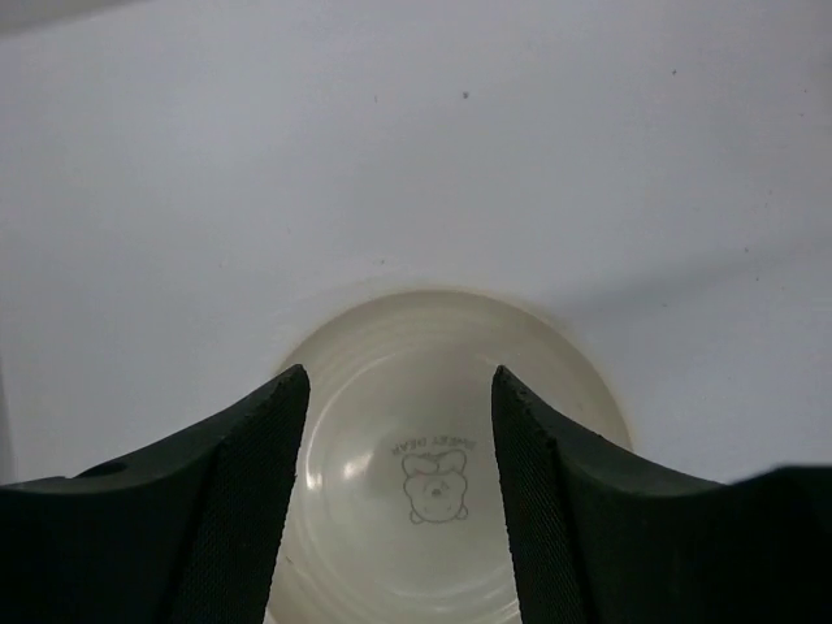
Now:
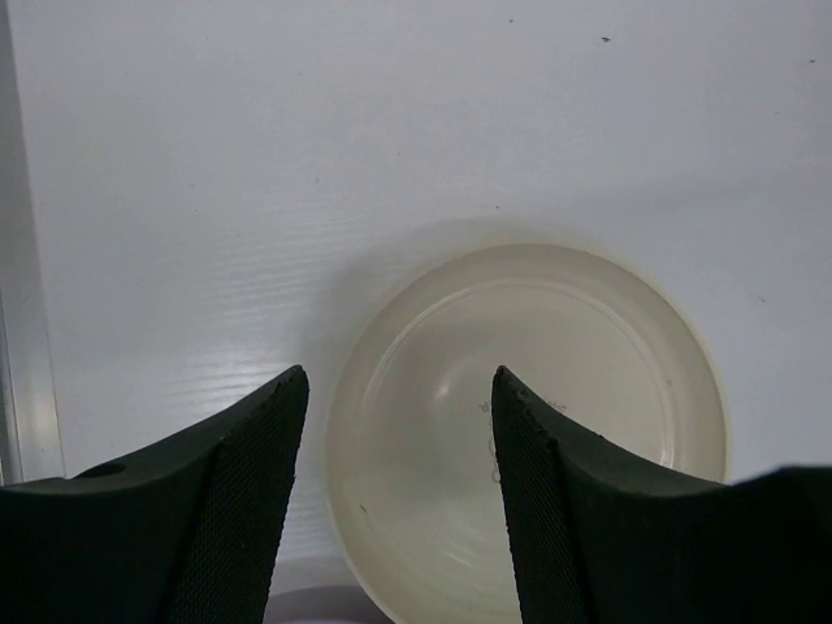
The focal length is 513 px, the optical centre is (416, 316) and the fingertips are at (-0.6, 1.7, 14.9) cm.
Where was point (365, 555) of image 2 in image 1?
[290, 609]
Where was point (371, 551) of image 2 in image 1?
[295, 605]
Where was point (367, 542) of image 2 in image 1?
[291, 596]
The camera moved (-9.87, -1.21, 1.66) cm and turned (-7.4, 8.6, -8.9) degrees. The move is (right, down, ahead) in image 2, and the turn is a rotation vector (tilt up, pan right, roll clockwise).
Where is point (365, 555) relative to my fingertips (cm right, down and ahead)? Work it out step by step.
In image 1: (290, 609)
Lens distortion: small
With the camera's turn undone = (290, 609) rotated by (7.4, -8.6, 8.9) degrees = (176, 512)
Shift in x = 176 - 365 = -189 px
Pixels from centre = 176 - 416 = -240 px
Depth = (focal length * move right - pixels from centre * move ahead) / shift = (513 * (-9.87) - (-240) * 1.66) / (-189) = (-5063.31 - (-398.4)) / (-189) = -4664.91 / (-189) = 24.7 cm
Right of the camera = (x - centre x) * depth / focal length = (365 - 416) * 24.7 / 513 = -2.5 cm
Down from the camera = (y - centre y) * depth / focal length = (555 - 316) * 24.7 / 513 = 11.5 cm
From the fingertips = (right, down, depth) - fingertips = (-2.5, 11.5, 24.7) - (-0.6, 1.7, 14.9) = (-1.9, 9.8, 9.8) cm
Between the fingers? no
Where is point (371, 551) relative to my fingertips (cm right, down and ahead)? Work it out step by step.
In image 1: (295, 605)
Lens distortion: small
With the camera's turn undone = (295, 605) rotated by (7.4, -8.6, 8.9) degrees = (182, 509)
Shift in x = 182 - 371 = -189 px
Pixels from centre = 182 - 416 = -234 px
Depth = (focal length * move right - pixels from centre * move ahead) / shift = (513 * (-9.87) - (-234) * 1.66) / (-189) = (-5063.31 - (-388.44)) / (-189) = -4674.87 / (-189) = 24.7 cm
Right of the camera = (x - centre x) * depth / focal length = (371 - 416) * 24.7 / 513 = -2.2 cm
Down from the camera = (y - centre y) * depth / focal length = (551 - 316) * 24.7 / 513 = 11.3 cm
From the fingertips = (right, down, depth) - fingertips = (-2.2, 11.3, 24.7) - (-0.6, 1.7, 14.9) = (-1.6, 9.6, 9.8) cm
Between the fingers? no
